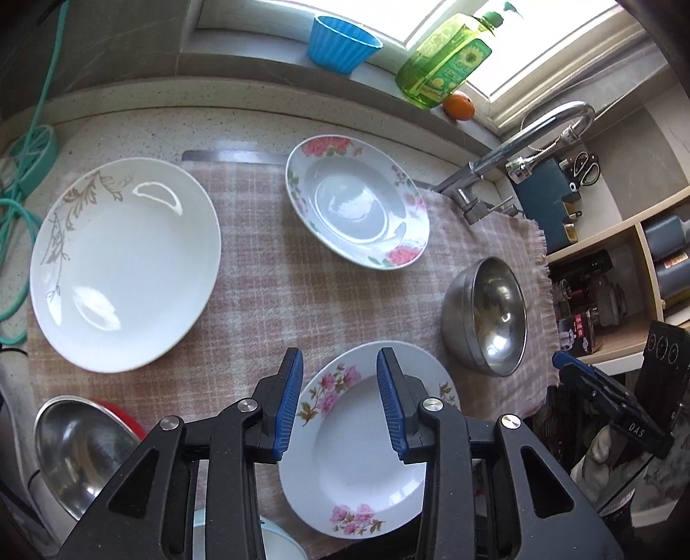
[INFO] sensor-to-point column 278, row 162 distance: 0.304 m
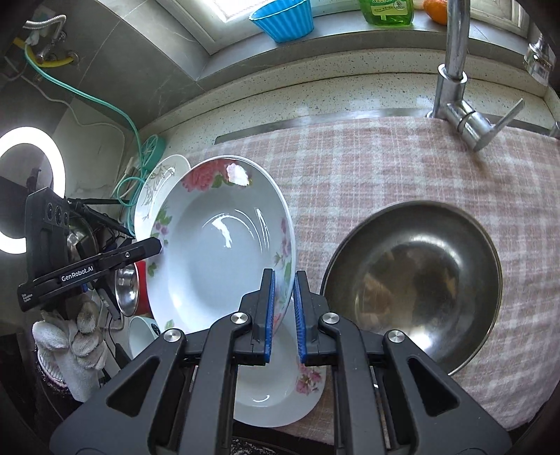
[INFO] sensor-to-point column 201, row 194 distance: 0.196 m
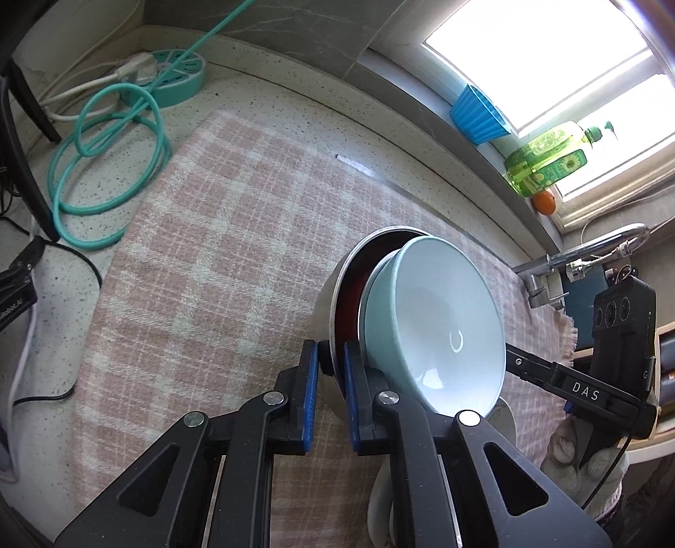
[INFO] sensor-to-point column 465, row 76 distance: 0.352 m
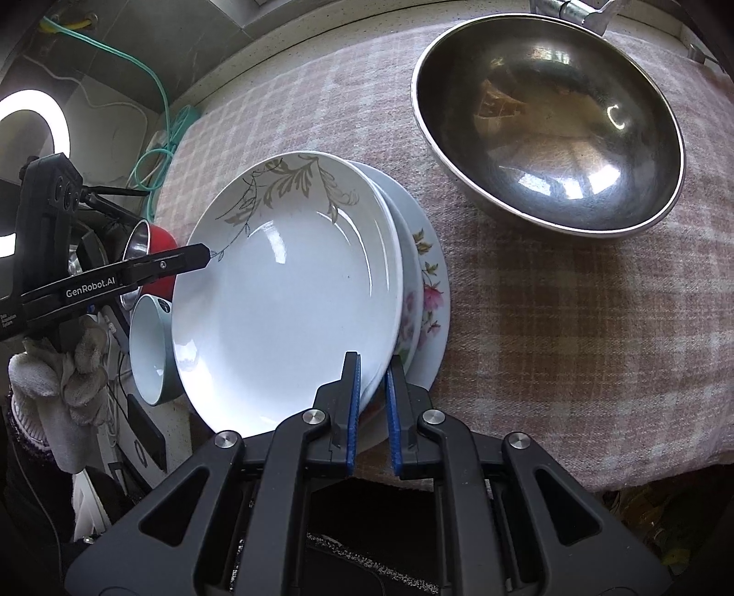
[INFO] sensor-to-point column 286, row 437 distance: 0.067 m
